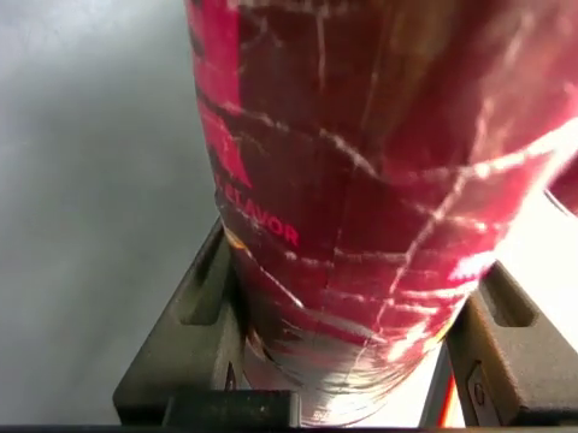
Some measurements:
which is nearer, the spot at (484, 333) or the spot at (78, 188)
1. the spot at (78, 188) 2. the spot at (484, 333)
2.
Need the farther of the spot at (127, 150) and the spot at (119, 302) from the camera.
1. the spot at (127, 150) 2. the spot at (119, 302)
1.
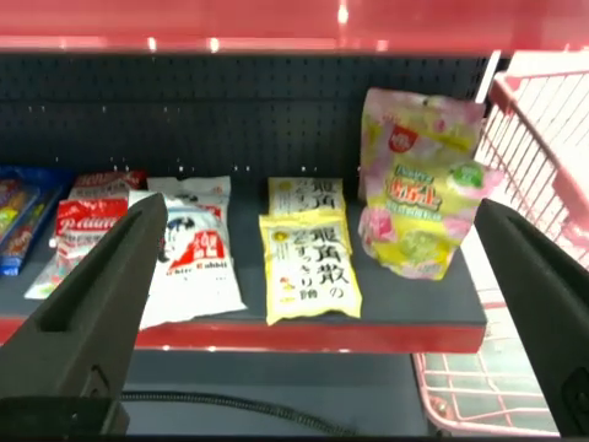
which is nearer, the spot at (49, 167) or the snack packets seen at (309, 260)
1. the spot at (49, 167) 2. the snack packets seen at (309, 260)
2.
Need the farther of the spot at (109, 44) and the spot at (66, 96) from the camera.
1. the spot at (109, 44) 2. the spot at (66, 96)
2.
